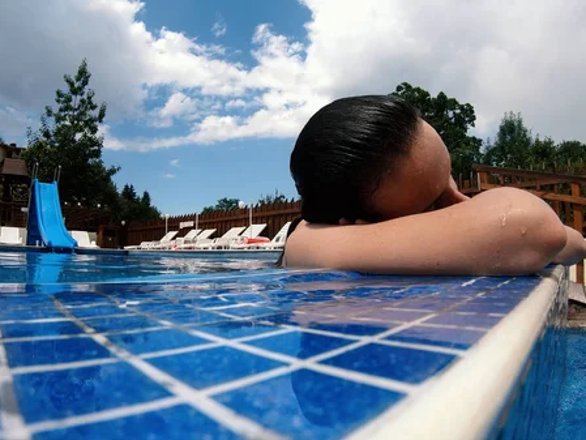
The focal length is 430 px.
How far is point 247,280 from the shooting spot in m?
1.49

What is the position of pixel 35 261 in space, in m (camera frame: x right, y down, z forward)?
(-1.88, 0.31, 3.10)

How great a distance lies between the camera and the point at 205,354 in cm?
47

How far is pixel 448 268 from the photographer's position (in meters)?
1.52

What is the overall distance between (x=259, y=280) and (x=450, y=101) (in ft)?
127

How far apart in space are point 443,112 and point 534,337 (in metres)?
38.8

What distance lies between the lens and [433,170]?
1.94m

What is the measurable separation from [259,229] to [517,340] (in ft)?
48.4

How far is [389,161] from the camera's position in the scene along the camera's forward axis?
1.88 meters

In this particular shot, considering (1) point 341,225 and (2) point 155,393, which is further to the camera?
(1) point 341,225

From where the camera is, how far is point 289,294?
42.8 inches

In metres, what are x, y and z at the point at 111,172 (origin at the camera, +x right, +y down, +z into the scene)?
(-10.01, -2.59, 23.52)

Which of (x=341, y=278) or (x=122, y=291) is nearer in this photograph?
(x=122, y=291)

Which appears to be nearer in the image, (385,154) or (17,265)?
(385,154)

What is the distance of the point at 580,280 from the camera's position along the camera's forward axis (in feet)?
20.5

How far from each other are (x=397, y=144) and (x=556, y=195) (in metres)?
5.40

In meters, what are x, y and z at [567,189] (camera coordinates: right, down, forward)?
(6.02, -0.66, 9.74)

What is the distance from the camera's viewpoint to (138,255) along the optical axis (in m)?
5.65

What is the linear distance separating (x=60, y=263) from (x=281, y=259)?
1.62 meters

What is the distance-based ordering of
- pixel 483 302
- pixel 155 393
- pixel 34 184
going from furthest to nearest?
pixel 34 184, pixel 483 302, pixel 155 393

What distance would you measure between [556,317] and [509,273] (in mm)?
352

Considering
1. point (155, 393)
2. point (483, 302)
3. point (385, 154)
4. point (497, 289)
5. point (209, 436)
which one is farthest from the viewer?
point (385, 154)

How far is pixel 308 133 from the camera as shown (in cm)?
205
